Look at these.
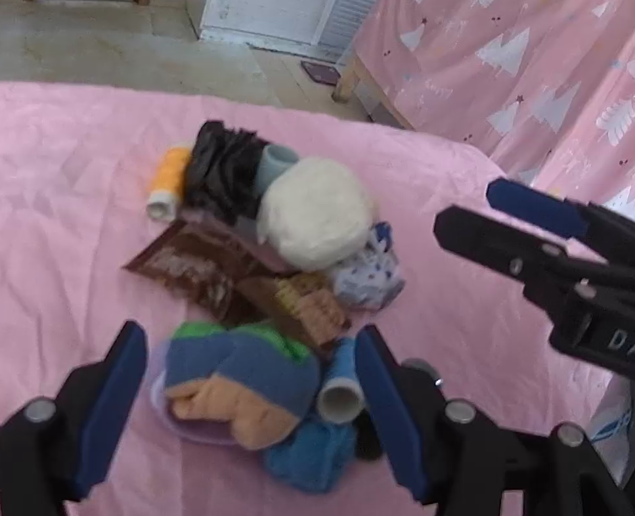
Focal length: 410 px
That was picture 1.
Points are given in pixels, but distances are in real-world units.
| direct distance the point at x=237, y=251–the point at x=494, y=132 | 58.9in |
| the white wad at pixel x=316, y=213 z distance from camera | 6.8in |
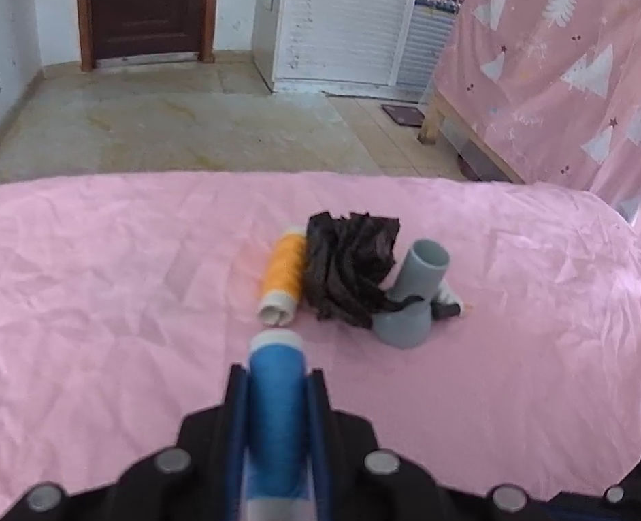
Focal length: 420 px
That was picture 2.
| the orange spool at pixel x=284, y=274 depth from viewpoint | 7.6in |
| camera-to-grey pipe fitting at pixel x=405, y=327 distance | 7.6in |
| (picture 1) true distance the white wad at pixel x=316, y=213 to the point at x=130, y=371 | 4.2in |
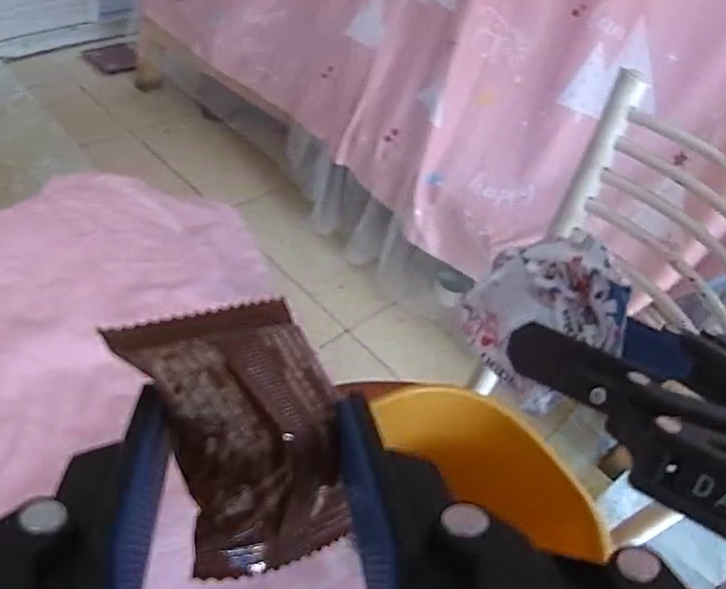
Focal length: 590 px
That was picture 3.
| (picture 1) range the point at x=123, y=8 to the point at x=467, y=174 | 106.2in |
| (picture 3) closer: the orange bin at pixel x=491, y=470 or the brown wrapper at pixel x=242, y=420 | the brown wrapper |
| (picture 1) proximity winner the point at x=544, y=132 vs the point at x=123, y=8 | the point at x=544, y=132 |
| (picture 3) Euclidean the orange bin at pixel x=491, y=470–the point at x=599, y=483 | 37.2in |
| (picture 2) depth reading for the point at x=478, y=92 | 66.6in |
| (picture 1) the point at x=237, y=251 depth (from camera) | 6.8in |
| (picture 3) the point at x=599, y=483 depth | 49.0in |
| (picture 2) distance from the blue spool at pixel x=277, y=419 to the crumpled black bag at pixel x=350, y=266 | 2.9in |
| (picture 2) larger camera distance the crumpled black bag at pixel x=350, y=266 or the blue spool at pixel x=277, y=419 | the crumpled black bag |
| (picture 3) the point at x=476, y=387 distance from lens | 29.7in |
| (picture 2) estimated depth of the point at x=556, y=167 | 54.3in |
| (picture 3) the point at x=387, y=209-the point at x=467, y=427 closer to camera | the point at x=467, y=427 |
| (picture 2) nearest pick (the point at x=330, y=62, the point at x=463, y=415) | the point at x=463, y=415 |
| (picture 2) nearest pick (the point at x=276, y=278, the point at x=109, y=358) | the point at x=109, y=358 |
